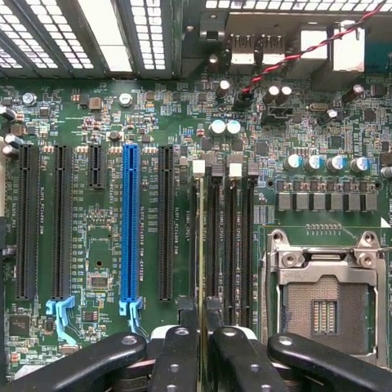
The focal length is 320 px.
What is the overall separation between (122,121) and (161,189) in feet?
0.160

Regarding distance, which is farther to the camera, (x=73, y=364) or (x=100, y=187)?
(x=100, y=187)

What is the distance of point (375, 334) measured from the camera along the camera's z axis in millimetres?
195

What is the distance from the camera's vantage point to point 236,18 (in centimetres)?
16.9

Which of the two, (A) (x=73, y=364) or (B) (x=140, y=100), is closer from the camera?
(A) (x=73, y=364)

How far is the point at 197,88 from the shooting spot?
19.9 cm

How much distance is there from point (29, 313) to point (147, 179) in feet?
0.354

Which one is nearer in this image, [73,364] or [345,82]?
[73,364]

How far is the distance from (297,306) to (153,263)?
0.295ft

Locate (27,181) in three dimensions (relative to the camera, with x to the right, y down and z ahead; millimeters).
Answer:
(-98, -9, 181)

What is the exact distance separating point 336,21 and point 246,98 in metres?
0.059

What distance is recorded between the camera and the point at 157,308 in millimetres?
191

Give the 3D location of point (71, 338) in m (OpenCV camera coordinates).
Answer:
(-0.069, 0.080, 0.174)

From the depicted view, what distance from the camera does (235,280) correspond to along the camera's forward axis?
19.2 cm

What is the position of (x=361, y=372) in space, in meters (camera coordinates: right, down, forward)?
(0.044, 0.047, 0.086)

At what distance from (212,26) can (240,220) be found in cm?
10.9

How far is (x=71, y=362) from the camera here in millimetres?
84

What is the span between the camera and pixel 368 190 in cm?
20.1

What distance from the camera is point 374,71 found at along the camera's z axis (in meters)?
0.205

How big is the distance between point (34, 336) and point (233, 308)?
0.121 m

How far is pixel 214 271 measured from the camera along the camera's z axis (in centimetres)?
19.2
